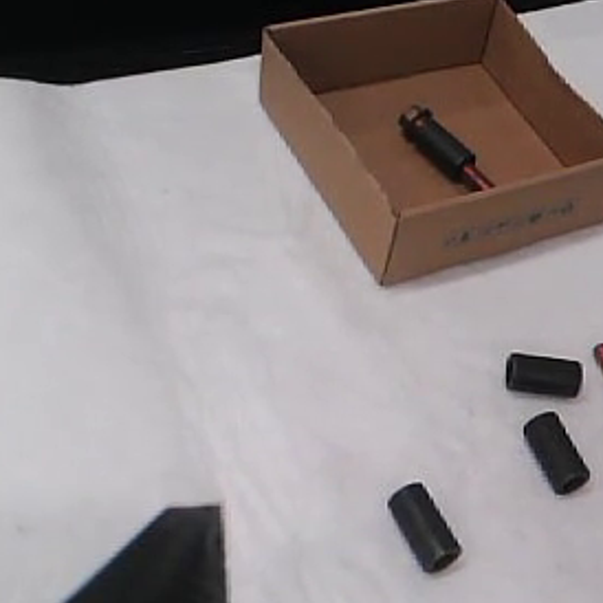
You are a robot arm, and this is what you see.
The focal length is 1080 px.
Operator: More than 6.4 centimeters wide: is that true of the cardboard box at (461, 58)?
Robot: yes
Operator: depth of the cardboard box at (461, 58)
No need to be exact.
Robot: 25 inches
